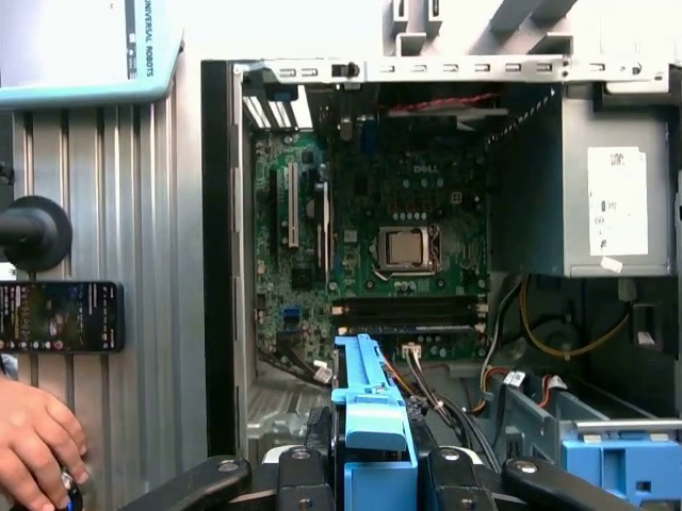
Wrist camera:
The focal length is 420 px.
Query: Calculate the distance from the phone located at column 59, row 315 to point column 380, row 234. Use centimetres.
Result: The phone located at column 59, row 315 and point column 380, row 234 sit about 35.6 centimetres from each other.
Query: Camera-wise, the bare blue latch located at column 618, row 459 or the phone located at column 59, row 315, which is closer?
Result: When the bare blue latch located at column 618, row 459 and the phone located at column 59, row 315 are compared by distance to the camera, the closer is the bare blue latch.
Query: From where the camera stands, is the blue bracket located at column 372, row 409 or point column 544, row 35 closer?
Result: Of the blue bracket located at column 372, row 409 and point column 544, row 35, the camera is closer to the blue bracket located at column 372, row 409.
Query: Tell me the distance from the camera to point column 382, row 440. Use centimetres.
Result: Point column 382, row 440 sits 12.1 centimetres from the camera.
Query: I'm trying to figure out if point column 413, row 361 or point column 408, row 73 is closer to the camera. Which?
Result: In this photo, of point column 413, row 361 and point column 408, row 73, the one closer to the camera is point column 408, row 73.
Query: Give the depth of point column 380, row 234 relative to the camera. Use centimetres.
Result: By my estimate, point column 380, row 234 is 44.1 centimetres from the camera.
Query: I'd like the distance from the camera to point column 643, row 33. Use centimetres.
Result: The estimated depth of point column 643, row 33 from the camera is 46.1 centimetres.
Query: Camera-to-point column 52, row 320 range, in centimetres?
Result: The distance between the lens and point column 52, row 320 is 45.0 centimetres.
